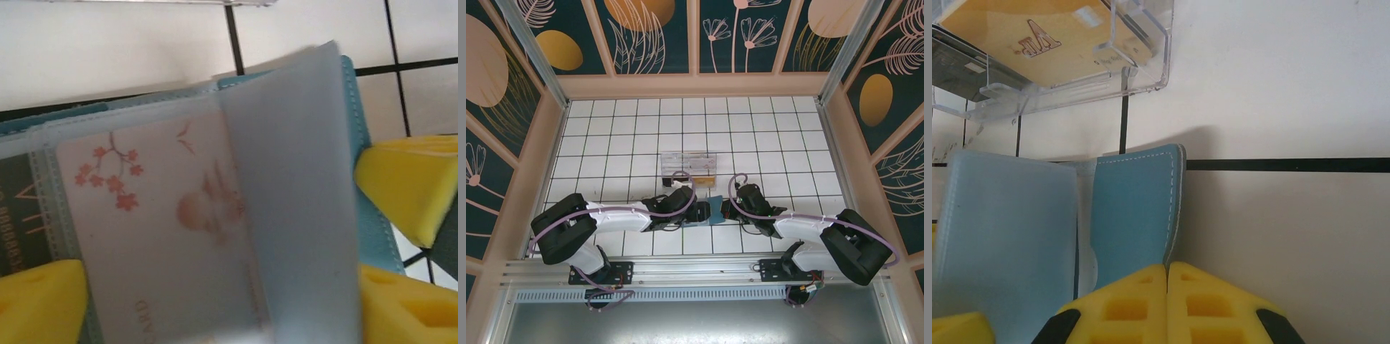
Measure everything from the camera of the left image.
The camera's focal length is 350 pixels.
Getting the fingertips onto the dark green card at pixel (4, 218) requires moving 50 millimetres to the left, 19 millimetres up and 0 millimetres forward.
